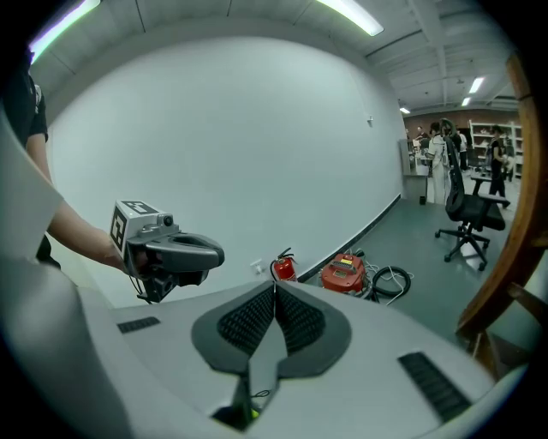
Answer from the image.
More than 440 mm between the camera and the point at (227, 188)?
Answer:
Yes.
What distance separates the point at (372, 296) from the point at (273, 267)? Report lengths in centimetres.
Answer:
75.6 cm.
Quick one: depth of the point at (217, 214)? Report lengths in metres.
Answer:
0.728 m.
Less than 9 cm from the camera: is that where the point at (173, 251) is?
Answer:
No.
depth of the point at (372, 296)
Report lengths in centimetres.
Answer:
70.5 cm.
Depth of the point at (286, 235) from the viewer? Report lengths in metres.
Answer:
0.935 m.
